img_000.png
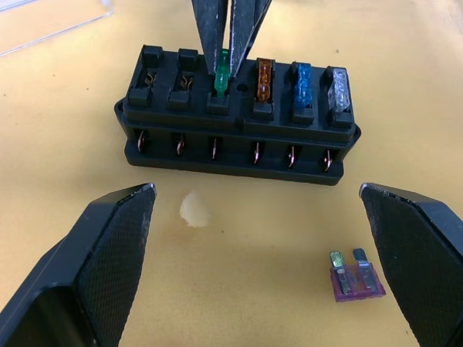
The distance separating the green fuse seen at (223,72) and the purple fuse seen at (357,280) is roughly 91 mm.
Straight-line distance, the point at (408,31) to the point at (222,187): 163 mm.
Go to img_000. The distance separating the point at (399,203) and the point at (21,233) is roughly 132 mm.
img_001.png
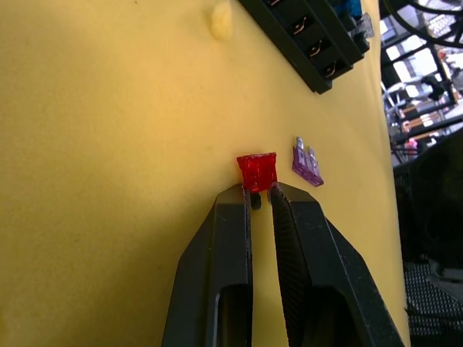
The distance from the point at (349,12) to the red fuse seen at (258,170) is 98 mm.
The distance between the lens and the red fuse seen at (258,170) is 104 mm.
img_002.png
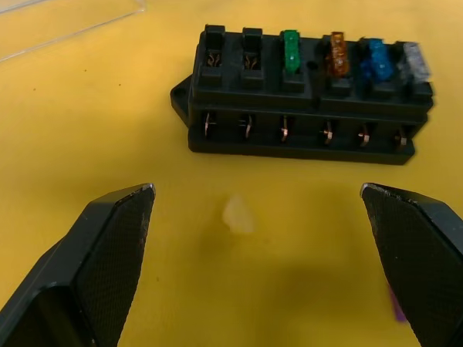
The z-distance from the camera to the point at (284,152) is 123 mm.
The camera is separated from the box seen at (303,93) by 109 mm.
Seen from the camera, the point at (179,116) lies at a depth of 136 mm.
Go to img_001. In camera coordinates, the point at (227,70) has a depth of 117 mm.
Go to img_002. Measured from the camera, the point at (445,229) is 66 mm away.
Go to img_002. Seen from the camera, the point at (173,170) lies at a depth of 125 mm.
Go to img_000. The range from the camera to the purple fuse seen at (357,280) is 111 mm.
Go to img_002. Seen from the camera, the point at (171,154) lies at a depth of 129 mm.
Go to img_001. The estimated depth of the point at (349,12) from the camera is 143 mm.
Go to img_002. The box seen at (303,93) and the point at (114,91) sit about 87 mm from each other.
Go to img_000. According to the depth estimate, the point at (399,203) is 81 mm from the camera.
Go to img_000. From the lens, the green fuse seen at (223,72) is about 113 mm away.
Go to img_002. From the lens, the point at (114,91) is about 141 mm away.
